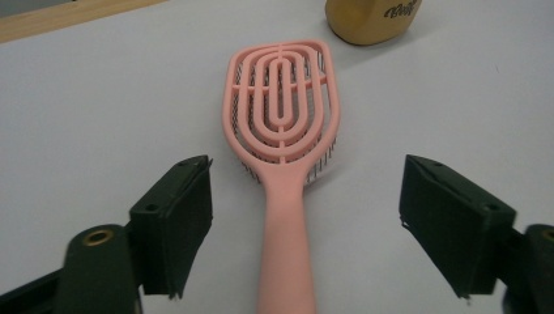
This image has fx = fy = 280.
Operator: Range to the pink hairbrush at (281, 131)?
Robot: 6.7 inches
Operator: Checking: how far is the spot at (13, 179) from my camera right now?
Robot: 7.4 inches
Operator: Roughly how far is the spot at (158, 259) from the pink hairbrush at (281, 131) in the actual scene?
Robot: 4.5 inches
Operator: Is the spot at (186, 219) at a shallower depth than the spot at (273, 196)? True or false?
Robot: True
